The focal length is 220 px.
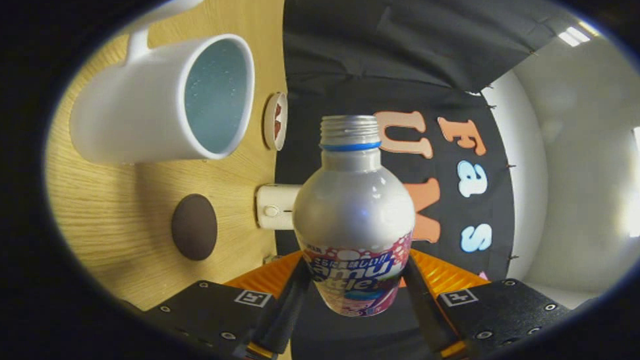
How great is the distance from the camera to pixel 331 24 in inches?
24.63

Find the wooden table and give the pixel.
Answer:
[107,206]

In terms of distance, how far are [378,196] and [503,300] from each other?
84mm

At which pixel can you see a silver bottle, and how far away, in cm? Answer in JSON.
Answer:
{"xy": [352, 213], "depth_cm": 9.1}

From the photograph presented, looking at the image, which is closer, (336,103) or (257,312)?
(257,312)

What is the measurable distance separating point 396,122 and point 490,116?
65.5cm

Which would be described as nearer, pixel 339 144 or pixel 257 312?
pixel 257 312

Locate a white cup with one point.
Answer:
(154, 104)

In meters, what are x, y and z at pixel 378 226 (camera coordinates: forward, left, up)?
(0.091, -0.025, -0.024)

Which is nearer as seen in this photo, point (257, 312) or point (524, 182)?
point (257, 312)

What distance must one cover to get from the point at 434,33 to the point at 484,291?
1020mm

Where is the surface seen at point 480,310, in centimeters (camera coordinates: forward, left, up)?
(5.3, -6.2, -6.3)

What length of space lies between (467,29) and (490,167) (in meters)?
0.81

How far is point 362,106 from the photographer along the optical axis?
91.2cm

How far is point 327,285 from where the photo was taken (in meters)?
0.12

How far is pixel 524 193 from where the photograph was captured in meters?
1.17

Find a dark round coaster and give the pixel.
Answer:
[194,226]

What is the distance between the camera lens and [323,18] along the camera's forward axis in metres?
0.59

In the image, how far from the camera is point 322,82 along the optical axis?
91.9cm

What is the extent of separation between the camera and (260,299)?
0.08 m

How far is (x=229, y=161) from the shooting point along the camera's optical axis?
1.161 feet
